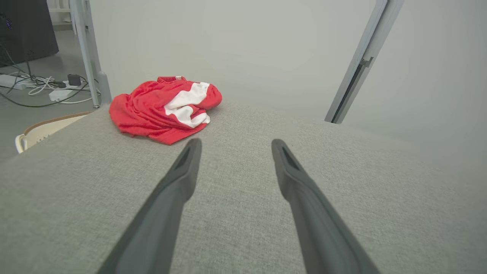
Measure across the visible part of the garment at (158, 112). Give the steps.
True size: about 19.3 cm
Edge pixels: (120, 131), (214, 86)
Size in pixels = sqrt((214 - 120)^2 + (131 - 86)^2) = 104 px
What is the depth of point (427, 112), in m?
0.655
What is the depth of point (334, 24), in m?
0.582
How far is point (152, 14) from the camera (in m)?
0.659
